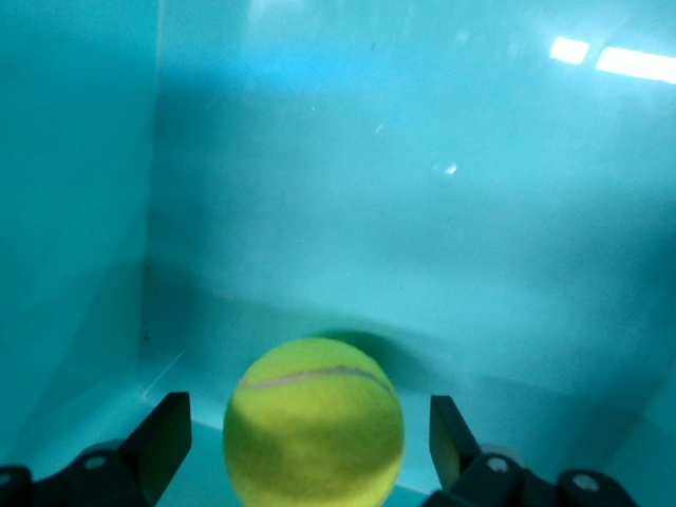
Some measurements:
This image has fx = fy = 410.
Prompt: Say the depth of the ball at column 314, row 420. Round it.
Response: About 13 centimeters.

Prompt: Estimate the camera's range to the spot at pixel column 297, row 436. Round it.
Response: About 13 centimeters.

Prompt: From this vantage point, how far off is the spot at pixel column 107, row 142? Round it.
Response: About 14 centimeters.

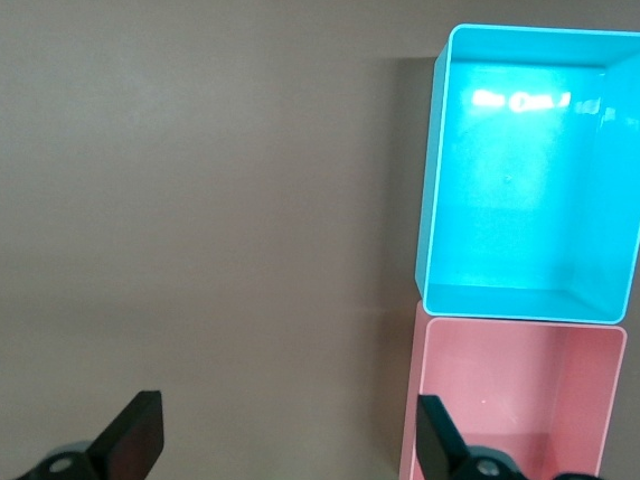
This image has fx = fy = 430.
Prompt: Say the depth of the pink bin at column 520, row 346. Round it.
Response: About 62 centimeters.

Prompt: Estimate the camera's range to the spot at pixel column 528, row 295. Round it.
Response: About 58 centimeters.

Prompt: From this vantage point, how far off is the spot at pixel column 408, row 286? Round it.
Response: About 60 centimeters.

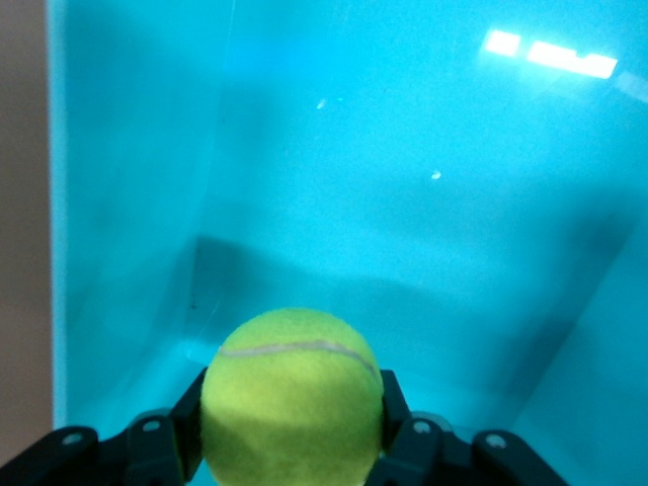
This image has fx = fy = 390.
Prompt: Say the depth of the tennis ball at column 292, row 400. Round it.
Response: About 12 centimeters.

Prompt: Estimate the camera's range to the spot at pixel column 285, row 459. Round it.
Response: About 11 centimeters.

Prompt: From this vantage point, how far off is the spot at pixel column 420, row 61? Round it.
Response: About 18 centimeters.

